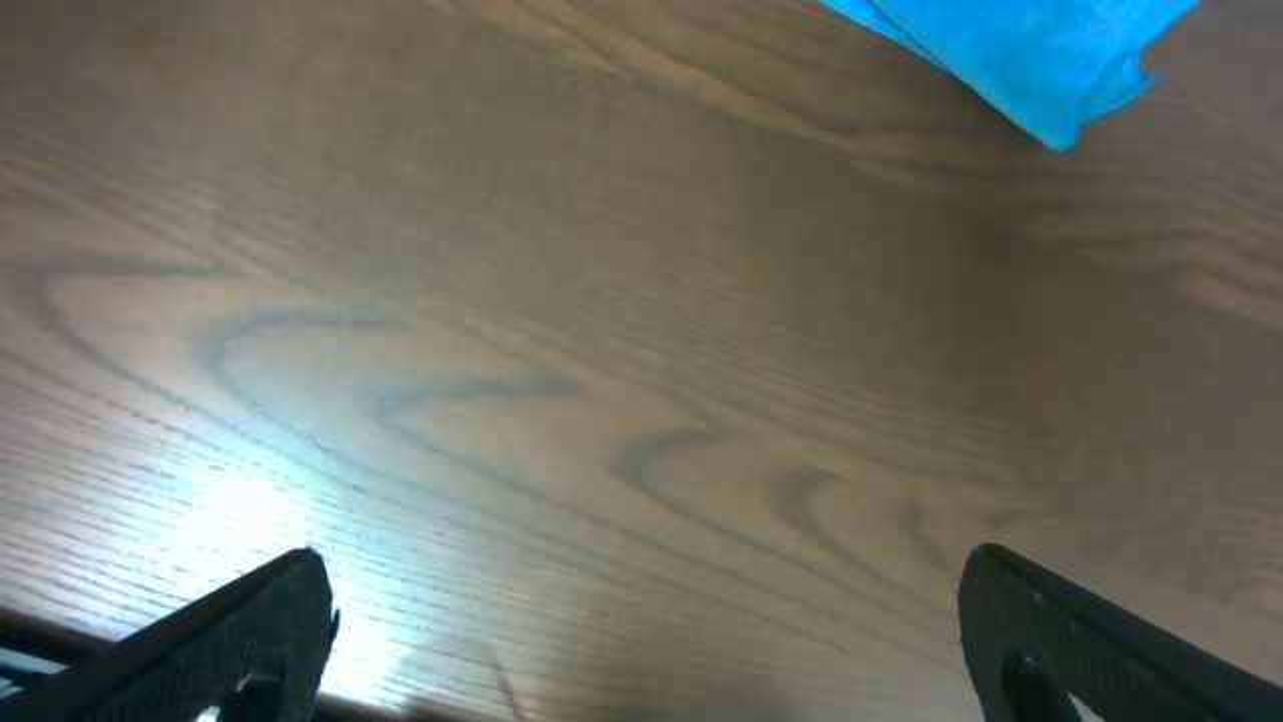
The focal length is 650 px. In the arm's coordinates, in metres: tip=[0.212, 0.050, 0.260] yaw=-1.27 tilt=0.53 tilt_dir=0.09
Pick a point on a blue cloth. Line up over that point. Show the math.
Blue cloth: at (1045, 53)
Going straight down, the gripper lands at: (579, 462)
Offset right in the picture ≈ 0.259 m
Offset up in the picture ≈ 0.231 m
Picture right, in the arm's axes = (cos(yaw), sin(yaw)) = (cos(-1.27), sin(-1.27)) = (0.296, -0.955)
Picture up, in the arm's axes = (-sin(yaw), cos(yaw)) = (0.955, 0.296)
Move = offset right × picture right + offset up × picture up = 0.259 × (0.296, -0.955) + 0.231 × (0.955, 0.296) = (0.297, -0.179) m
Goal = tip + move = (0.212, 0.050) + (0.297, -0.179) = (0.509, -0.129) m
Length of the move = √(0.297² + (-0.179)²) = 0.347 m
Lined up to begin with (within 0.02 m)? 0.347 ≥ 0.02, so no
